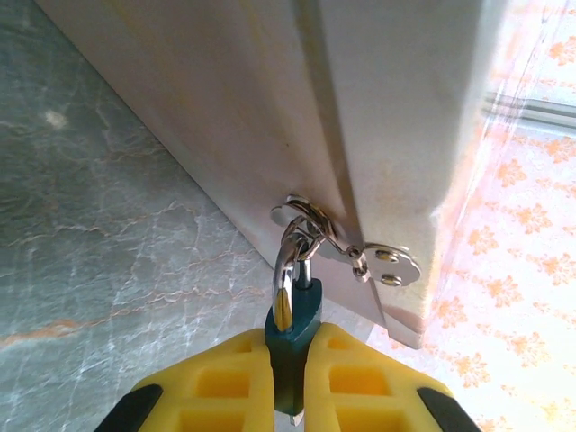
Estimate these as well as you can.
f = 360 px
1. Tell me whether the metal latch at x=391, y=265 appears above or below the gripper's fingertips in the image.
The metal latch at x=391, y=265 appears above the gripper's fingertips in the image.
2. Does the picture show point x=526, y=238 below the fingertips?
No.
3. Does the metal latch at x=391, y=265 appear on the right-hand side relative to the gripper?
Yes.
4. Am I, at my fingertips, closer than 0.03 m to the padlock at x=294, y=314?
Yes.
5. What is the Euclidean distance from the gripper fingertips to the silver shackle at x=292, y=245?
The gap is 2.9 cm.
